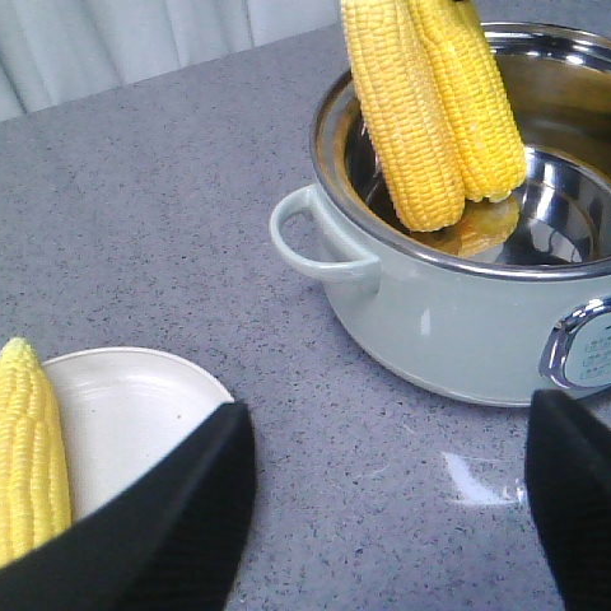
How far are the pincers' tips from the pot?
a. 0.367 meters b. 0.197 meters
b
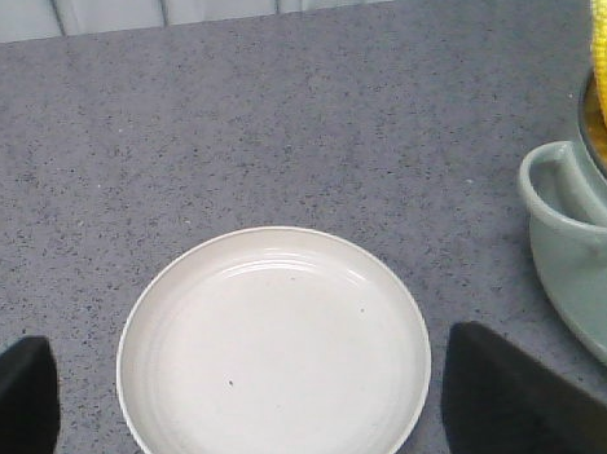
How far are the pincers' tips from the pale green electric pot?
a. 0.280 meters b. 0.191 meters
a
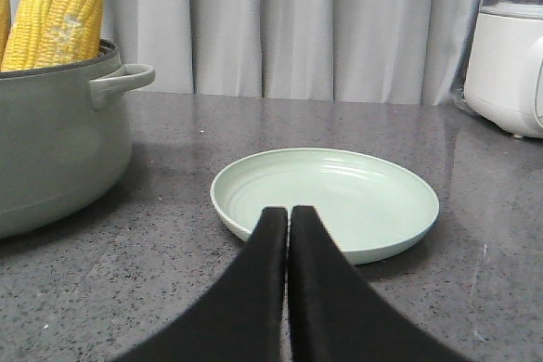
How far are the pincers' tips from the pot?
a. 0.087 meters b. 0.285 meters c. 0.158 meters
b
